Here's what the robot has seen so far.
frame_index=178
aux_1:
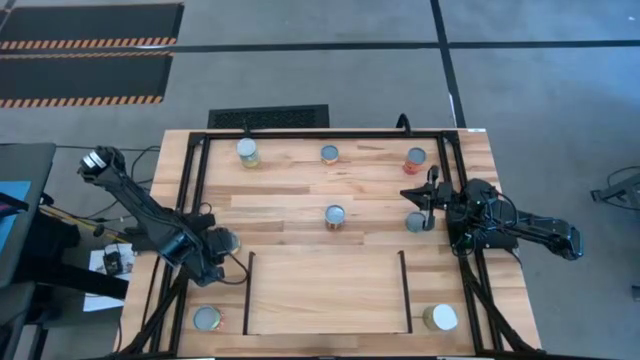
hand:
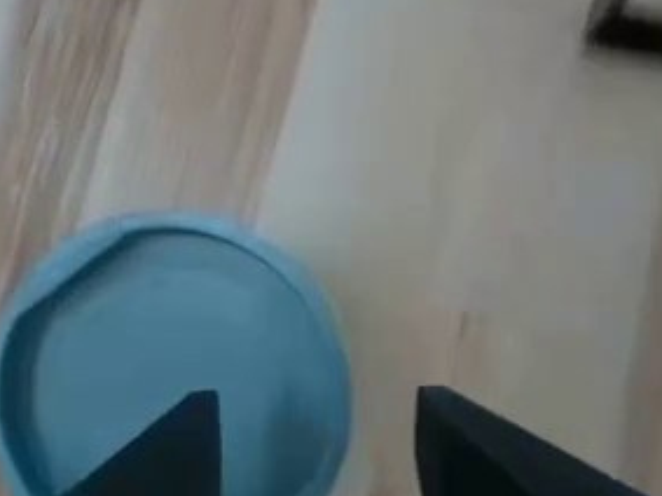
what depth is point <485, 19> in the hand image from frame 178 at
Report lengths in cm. It's roughly 20.5 centimeters from the lens.
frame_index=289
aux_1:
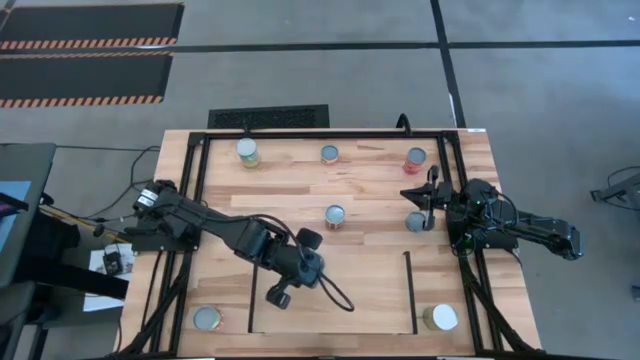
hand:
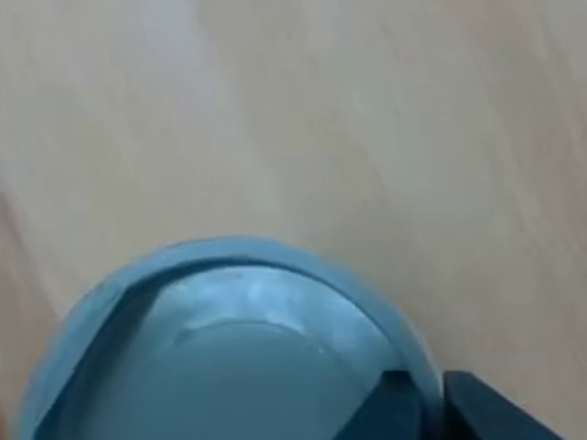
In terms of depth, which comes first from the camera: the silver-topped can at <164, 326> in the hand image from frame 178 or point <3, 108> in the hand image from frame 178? Closer: the silver-topped can at <164, 326> in the hand image from frame 178
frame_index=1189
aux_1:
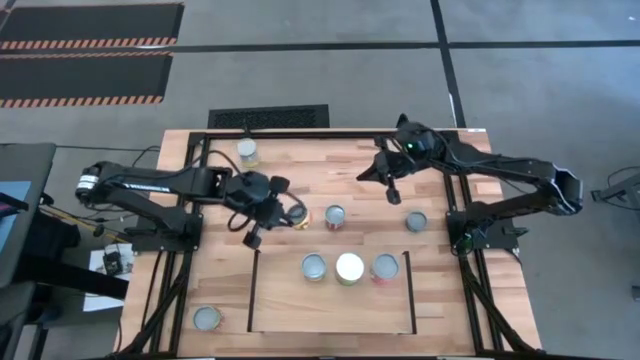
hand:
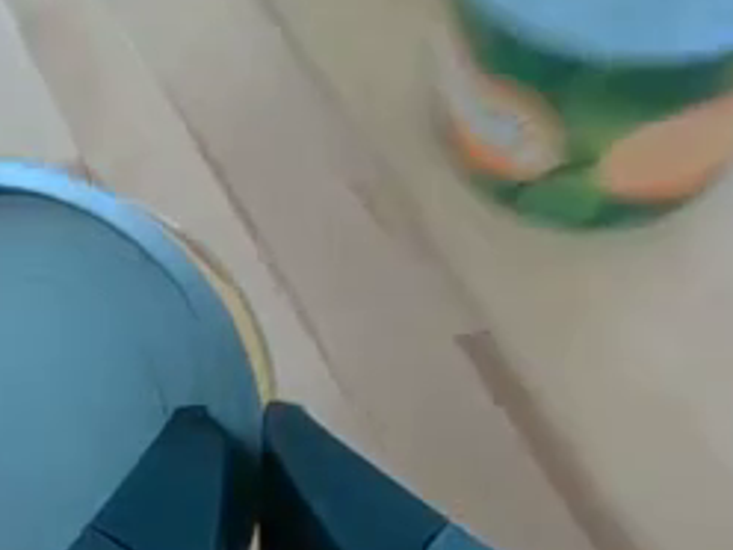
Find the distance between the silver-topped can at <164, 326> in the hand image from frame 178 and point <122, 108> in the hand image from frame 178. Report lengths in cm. The distance is about 8.8 centimeters.
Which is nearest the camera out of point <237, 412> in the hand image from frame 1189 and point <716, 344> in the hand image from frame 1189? Point <237, 412> in the hand image from frame 1189, I think.
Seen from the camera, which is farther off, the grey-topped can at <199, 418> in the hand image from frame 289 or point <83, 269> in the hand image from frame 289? Point <83, 269> in the hand image from frame 289 is further.
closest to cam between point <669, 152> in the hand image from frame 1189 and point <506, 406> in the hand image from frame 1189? Point <669, 152> in the hand image from frame 1189 is the nearer one.
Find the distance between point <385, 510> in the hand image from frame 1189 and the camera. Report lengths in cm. Maybe 8.1 centimeters.
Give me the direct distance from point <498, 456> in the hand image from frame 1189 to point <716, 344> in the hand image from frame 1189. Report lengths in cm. Approximately 15.4 centimeters.
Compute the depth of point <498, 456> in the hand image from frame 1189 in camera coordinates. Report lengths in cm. It's roughly 34.8 centimeters from the lens.
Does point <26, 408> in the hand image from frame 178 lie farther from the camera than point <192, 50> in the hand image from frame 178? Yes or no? No.
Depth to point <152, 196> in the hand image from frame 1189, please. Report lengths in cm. That's 38.8 centimeters.
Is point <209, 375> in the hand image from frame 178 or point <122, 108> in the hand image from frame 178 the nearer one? Pretty sure it's point <209, 375> in the hand image from frame 178.
